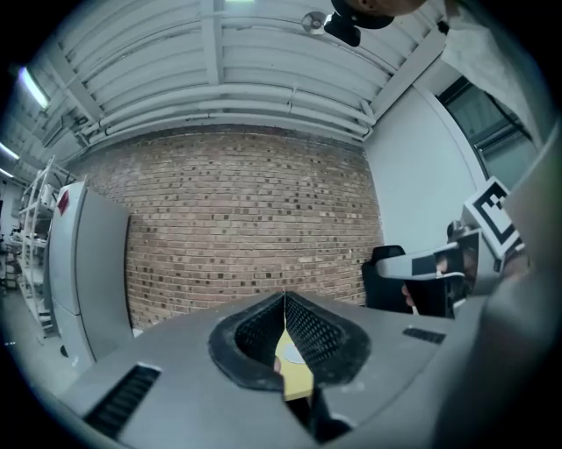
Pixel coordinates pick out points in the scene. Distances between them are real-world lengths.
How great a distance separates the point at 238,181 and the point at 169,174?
730 mm

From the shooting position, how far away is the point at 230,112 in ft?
3.576

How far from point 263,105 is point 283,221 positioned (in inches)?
46.47

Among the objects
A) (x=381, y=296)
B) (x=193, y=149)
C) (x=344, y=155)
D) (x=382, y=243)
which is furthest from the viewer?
(x=344, y=155)

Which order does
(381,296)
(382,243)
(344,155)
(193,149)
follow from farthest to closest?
(344,155) → (382,243) → (193,149) → (381,296)

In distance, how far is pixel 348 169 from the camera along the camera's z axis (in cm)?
143.0

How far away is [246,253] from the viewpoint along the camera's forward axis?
3.370ft

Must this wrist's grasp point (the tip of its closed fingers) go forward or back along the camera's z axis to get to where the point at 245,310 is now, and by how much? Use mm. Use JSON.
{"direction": "back", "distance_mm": 36}

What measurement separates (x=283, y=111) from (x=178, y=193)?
130.5cm

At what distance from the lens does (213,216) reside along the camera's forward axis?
102.8 centimetres

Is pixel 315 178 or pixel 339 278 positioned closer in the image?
pixel 339 278

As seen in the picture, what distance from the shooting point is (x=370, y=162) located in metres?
1.538

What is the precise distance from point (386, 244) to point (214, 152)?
2145 mm

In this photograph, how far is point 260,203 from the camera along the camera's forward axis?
3.714 ft

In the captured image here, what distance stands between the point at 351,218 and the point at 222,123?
5.986ft

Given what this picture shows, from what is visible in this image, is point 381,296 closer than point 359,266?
Yes

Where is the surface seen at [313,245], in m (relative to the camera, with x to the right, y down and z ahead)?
(0.261, 0.173, 1.155)

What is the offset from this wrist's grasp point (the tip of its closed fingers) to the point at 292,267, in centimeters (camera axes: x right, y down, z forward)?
(6.7, 30.3, 97.1)

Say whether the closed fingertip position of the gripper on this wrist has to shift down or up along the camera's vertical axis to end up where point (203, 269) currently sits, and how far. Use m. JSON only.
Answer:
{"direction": "down", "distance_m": 0.299}

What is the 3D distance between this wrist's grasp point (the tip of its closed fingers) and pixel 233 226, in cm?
103.0

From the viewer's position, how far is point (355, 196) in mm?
1365

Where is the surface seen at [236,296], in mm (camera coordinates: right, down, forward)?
(-377, 568, 944)

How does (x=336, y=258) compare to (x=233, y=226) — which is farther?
(x=336, y=258)

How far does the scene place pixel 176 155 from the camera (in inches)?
41.34

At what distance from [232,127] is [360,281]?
218.5 centimetres

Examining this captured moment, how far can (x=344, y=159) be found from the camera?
1.456m

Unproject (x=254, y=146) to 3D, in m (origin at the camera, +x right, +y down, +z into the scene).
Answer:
(-0.311, -0.840, 1.238)
